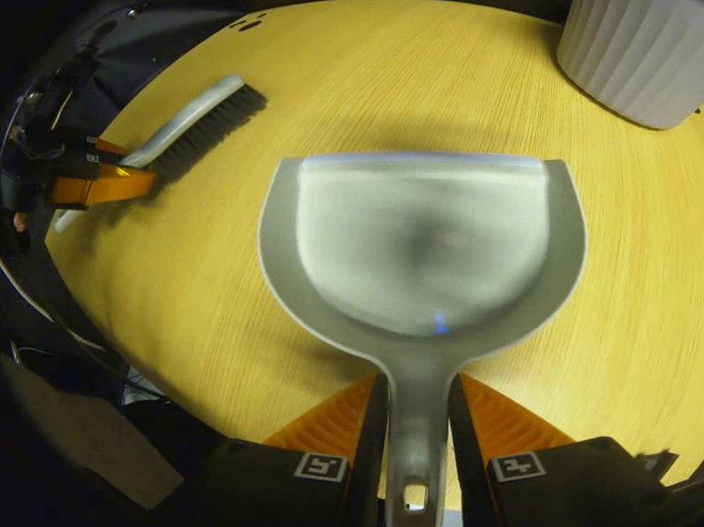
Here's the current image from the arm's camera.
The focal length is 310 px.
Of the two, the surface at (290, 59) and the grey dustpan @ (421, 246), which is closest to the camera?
grey dustpan @ (421, 246)
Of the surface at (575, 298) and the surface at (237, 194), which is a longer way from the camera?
surface at (237, 194)
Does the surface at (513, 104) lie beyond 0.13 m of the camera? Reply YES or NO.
YES.
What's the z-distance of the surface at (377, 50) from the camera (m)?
0.293
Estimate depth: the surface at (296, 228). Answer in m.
0.204
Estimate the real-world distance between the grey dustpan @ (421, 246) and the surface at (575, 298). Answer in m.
0.123
